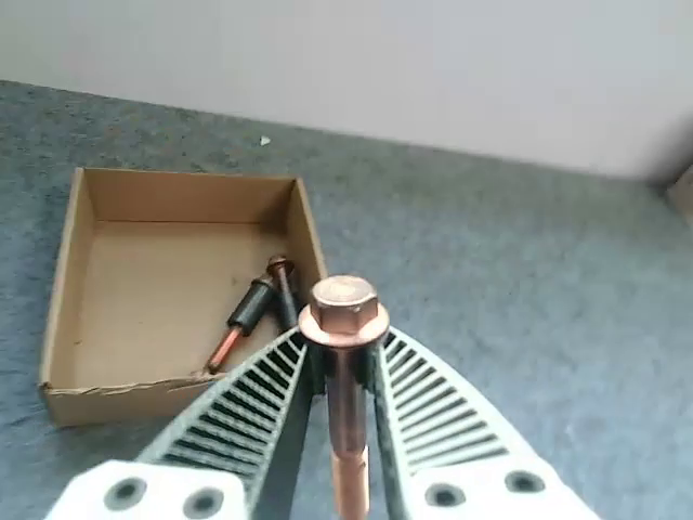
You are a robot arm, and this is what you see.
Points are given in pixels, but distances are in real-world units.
need distance point (x=86, y=116) to point (x=394, y=420)
A rough figure will do.

43 centimetres.

need distance point (x=244, y=256) to point (x=2, y=207)
A rough figure will do.

17 centimetres.

need distance point (x=171, y=320) to point (x=493, y=443)
A rough figure will do.

28 centimetres.

farther from camera: point (x=493, y=443) than point (x=171, y=320)?

No.

In this photo, does point (x=2, y=207) lie less than 20 centimetres from the point the shot was taken from?

No.

Range to point (x=244, y=256)? A rough figure will do.

37 centimetres.

